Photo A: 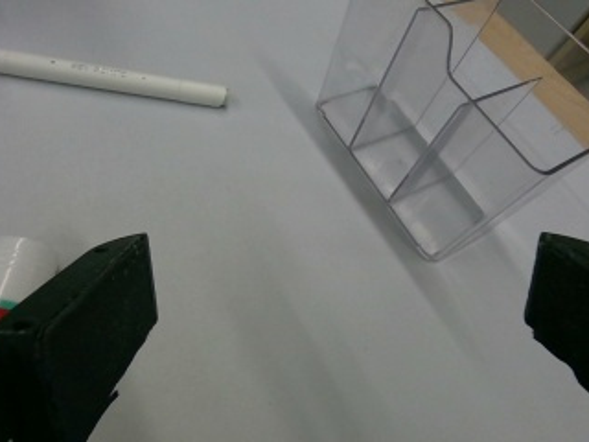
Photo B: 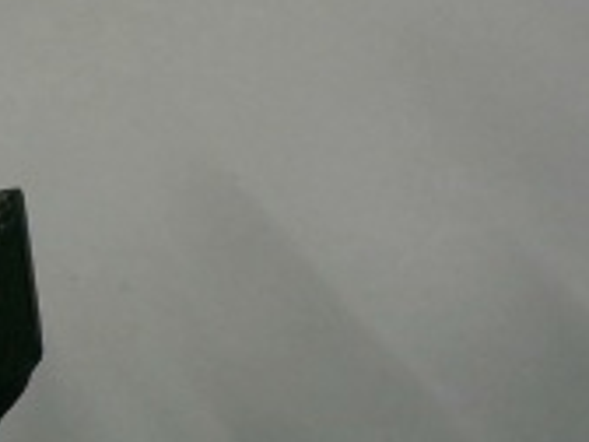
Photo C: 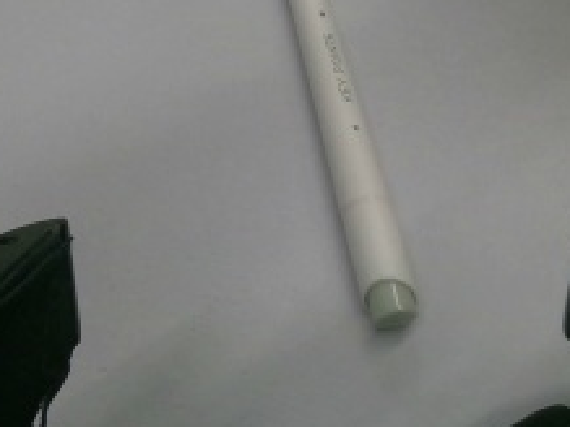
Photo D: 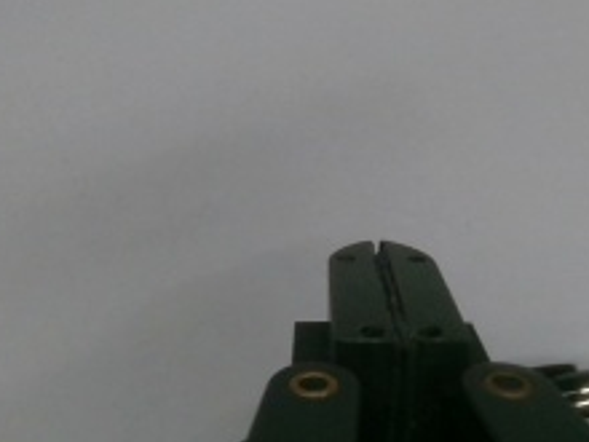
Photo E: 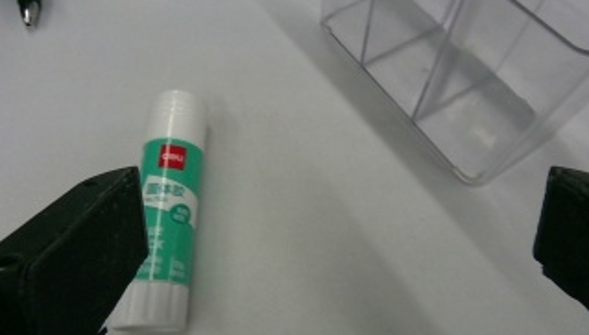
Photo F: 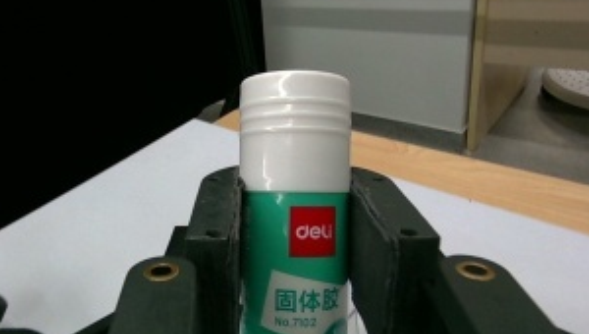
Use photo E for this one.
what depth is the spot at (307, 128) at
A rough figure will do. 196 millimetres.
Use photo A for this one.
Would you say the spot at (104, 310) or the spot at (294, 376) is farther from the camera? The farther one is the spot at (294, 376).
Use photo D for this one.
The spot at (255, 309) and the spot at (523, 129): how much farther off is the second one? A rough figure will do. The spot at (523, 129) sits 29 millimetres further back.
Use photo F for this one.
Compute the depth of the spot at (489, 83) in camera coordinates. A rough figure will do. Roughly 1501 millimetres from the viewpoint.
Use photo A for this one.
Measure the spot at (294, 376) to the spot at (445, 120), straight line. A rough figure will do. Straight line: 131 millimetres.
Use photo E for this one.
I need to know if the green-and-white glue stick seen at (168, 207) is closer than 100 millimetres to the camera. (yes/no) No
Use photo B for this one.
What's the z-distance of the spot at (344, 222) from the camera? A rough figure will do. Approximately 136 millimetres.
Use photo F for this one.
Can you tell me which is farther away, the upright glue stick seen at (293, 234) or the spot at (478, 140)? The spot at (478, 140) is the farther one.
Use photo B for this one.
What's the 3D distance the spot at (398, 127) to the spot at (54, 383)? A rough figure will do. About 75 millimetres apart.
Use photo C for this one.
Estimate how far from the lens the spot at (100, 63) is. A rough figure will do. The depth is 174 millimetres.
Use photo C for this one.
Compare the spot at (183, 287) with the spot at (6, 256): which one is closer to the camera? The spot at (6, 256) is the nearer one.
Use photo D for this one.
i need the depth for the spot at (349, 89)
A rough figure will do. About 175 millimetres.
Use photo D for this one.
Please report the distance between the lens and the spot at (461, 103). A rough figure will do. I'd estimate 172 millimetres.
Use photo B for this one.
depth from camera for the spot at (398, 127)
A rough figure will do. Estimated at 143 millimetres.
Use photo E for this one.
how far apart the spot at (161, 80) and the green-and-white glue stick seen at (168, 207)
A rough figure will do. The distance is about 88 millimetres.
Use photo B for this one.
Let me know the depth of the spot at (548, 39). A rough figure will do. About 150 millimetres.
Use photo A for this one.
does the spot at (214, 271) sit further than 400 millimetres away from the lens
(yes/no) No
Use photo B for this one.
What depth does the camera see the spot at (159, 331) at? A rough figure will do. Its depth is about 130 millimetres.
